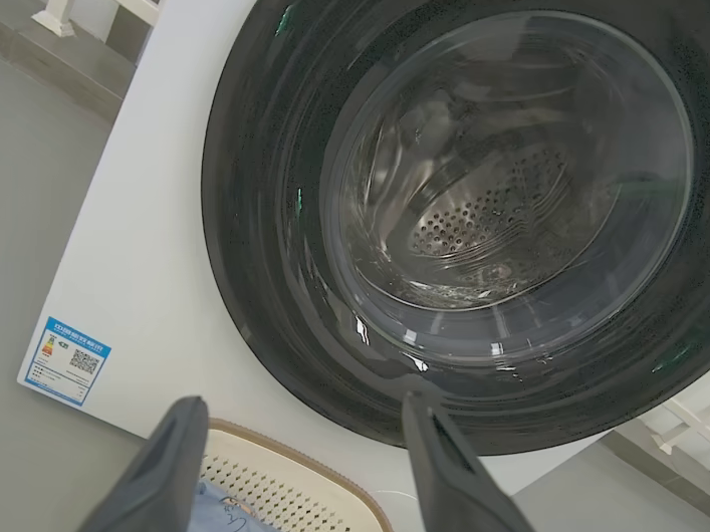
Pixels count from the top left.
Query: Would a 1 inch slot accommodate the blue sticker at (62, 372) widthwise?
Result: no
Query: depth of the basket
Give it in inches. Round it.
Result: 23 inches
Query: distance camera the blue sticker at (62, 372)
Give it in inches. Round it.
Result: 21 inches
